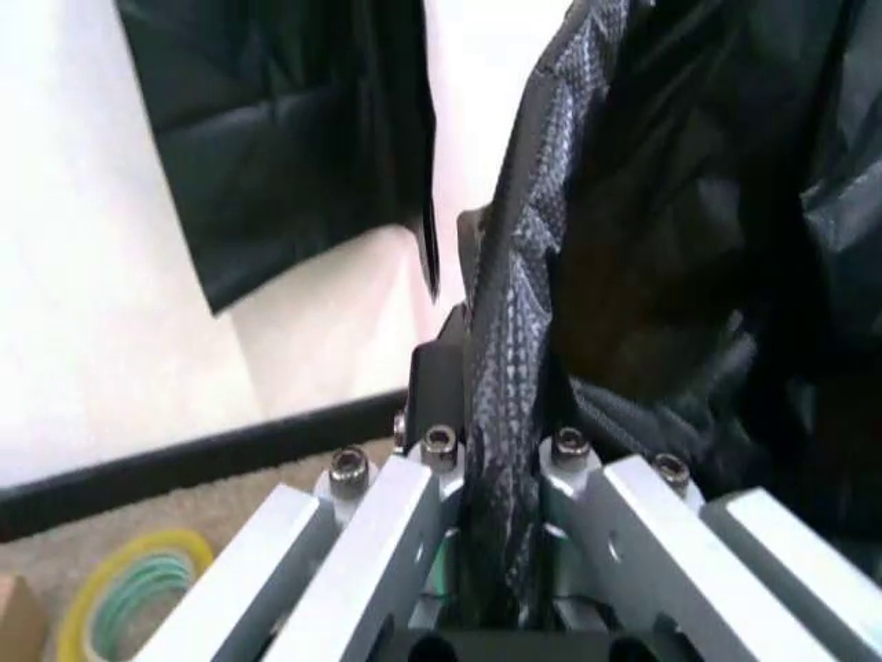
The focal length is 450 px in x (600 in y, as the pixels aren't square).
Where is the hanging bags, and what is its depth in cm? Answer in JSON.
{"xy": [274, 126], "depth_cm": 37.7}
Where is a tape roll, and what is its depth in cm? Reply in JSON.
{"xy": [131, 592], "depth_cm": 42.8}
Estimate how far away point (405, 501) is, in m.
0.076
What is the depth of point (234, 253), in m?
0.383
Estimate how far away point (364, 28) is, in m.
0.388
